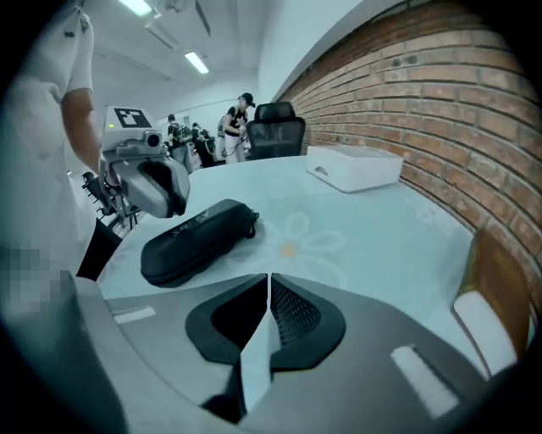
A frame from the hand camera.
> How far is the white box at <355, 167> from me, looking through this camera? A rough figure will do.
9 inches
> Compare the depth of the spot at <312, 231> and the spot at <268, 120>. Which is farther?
The spot at <268, 120>
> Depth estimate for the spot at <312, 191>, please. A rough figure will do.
12 inches
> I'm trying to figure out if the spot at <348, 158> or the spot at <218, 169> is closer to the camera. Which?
The spot at <348, 158>
